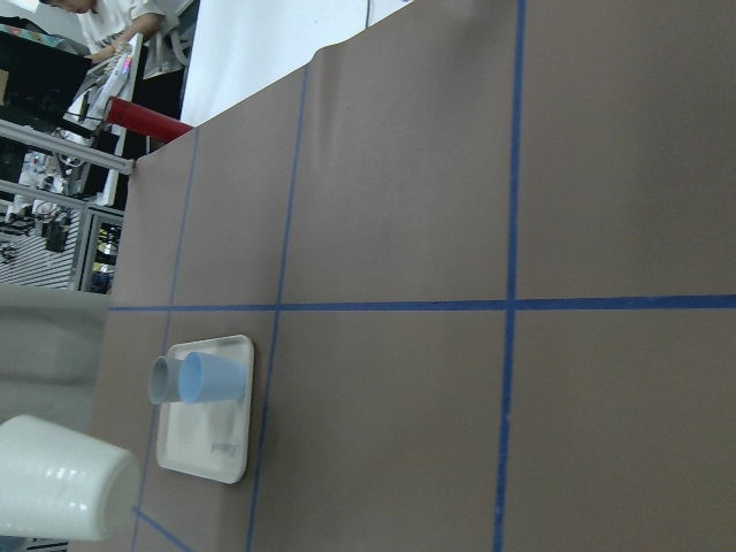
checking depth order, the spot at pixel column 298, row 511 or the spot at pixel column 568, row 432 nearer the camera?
the spot at pixel column 568, row 432
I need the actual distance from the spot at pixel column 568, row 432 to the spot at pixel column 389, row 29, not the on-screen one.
55.6 cm
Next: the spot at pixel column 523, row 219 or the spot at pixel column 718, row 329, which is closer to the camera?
the spot at pixel column 718, row 329
